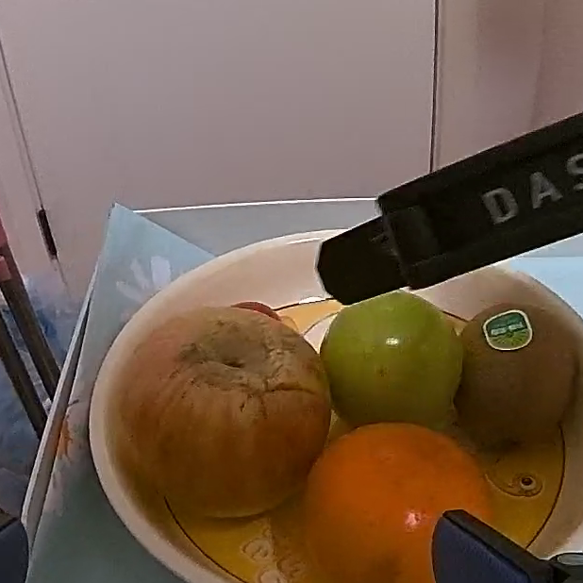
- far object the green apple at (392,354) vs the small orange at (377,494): green apple
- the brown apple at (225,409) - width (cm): 7
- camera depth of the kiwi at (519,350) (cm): 25
